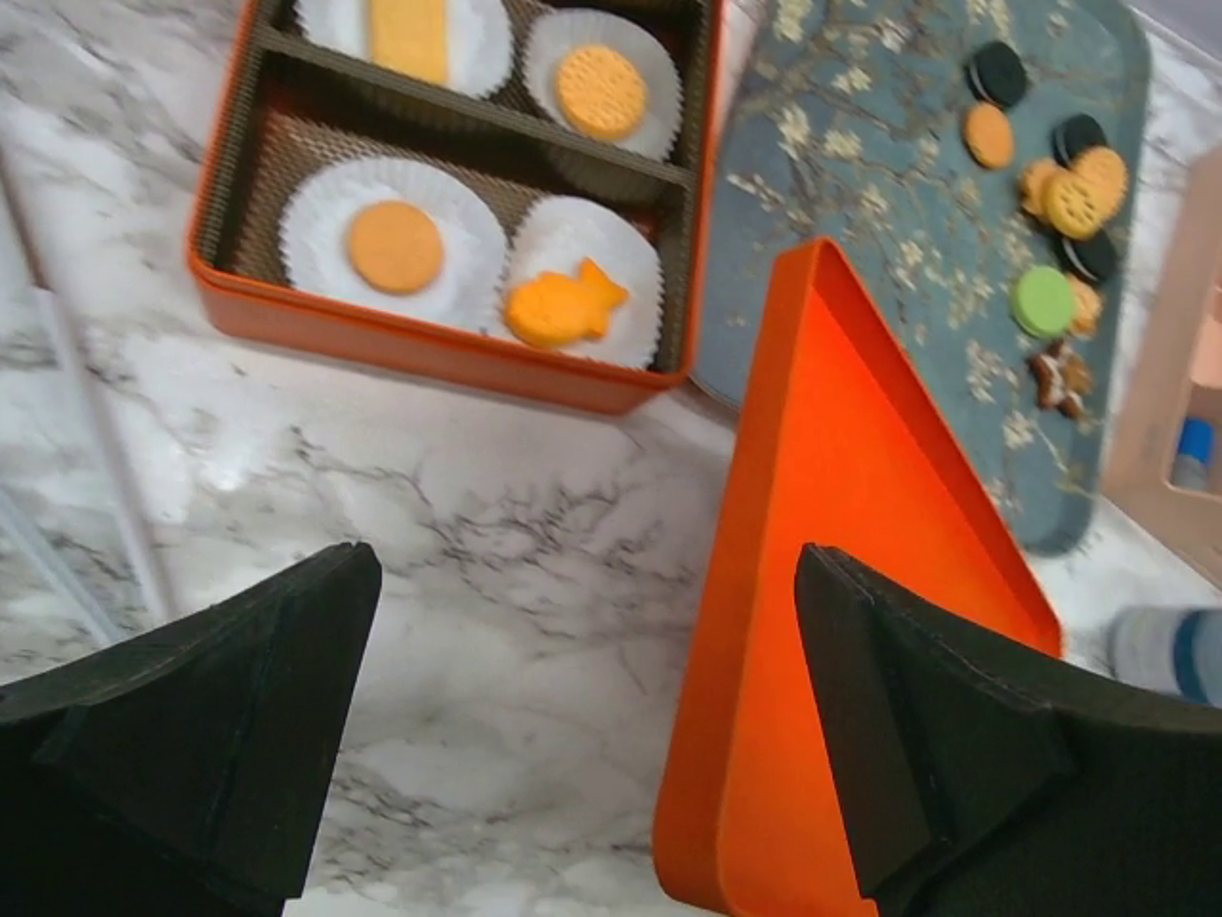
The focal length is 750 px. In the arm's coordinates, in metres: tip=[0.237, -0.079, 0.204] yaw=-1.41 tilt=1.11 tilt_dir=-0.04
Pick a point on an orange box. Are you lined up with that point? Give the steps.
Orange box: pixel (302, 104)
Where the gripper would land if lowered vertically: (433, 594)
Error right in the image ~ -0.070 m
Error up in the image ~ 0.203 m
Image right, in the arm's axes = (cos(yaw), sin(yaw)) = (cos(-1.41), sin(-1.41)) = (0.160, -0.987)
Image up, in the arm's axes = (-sin(yaw), cos(yaw)) = (0.987, 0.160)
Move = error right * image right + error up * image up = -0.070 * (0.160, -0.987) + 0.203 * (0.987, 0.160) = (0.189, 0.102) m
Target = tip + move = (0.237, -0.079) + (0.189, 0.102) = (0.426, 0.023) m
Length of the move = sqrt(0.189**2 + 0.102**2) = 0.215 m
Lined up (within 0.02 m)? 0.215 >= 0.02, so no
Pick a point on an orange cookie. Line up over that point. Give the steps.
Orange cookie: pixel (396, 249)
Where the gripper would land if lowered vertically: (433, 594)
Error right in the image ~ -0.027 m
Error up in the image ~ 0.149 m
Image right, in the arm's axes = (cos(yaw), sin(yaw)) = (cos(-1.41), sin(-1.41)) = (0.160, -0.987)
Image up, in the arm's axes = (-sin(yaw), cos(yaw)) = (0.987, 0.160)
Move = error right * image right + error up * image up = -0.027 * (0.160, -0.987) + 0.149 * (0.987, 0.160) = (0.143, 0.050) m
Target = tip + move = (0.237, -0.079) + (0.143, 0.050) = (0.380, -0.029) m
Length of the move = sqrt(0.143**2 + 0.050**2) = 0.151 m
Already lined up (within 0.02 m)? 0.151 >= 0.02, so no
